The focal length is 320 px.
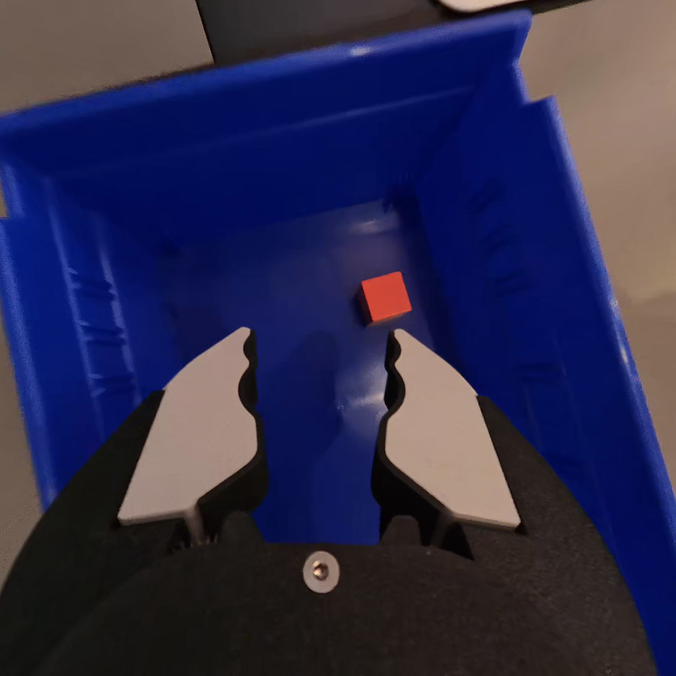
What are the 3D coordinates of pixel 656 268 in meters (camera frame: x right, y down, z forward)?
(0.228, -0.048, 0.240)

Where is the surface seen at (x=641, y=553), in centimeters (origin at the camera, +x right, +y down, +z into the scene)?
(12.1, 8.7, 12.8)

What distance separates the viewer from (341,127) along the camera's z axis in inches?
6.05

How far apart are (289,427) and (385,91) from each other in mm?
186

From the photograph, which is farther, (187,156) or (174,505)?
(187,156)

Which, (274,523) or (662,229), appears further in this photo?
(662,229)

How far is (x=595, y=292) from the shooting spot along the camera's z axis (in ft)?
0.409

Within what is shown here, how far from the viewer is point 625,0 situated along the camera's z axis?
0.256m

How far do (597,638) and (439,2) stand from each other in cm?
35.0

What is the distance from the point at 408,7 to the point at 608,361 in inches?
10.99

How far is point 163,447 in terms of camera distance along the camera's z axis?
0.232ft

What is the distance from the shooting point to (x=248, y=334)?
4.64 inches

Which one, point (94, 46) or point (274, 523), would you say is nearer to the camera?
point (274, 523)

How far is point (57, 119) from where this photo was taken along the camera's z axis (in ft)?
0.363

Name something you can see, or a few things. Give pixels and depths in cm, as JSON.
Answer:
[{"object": "blue bin", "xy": [234, 96], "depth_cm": 12.4}]

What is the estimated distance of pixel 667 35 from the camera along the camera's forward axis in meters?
0.257

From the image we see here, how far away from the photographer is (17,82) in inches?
8.39

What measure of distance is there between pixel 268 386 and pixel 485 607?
176 millimetres
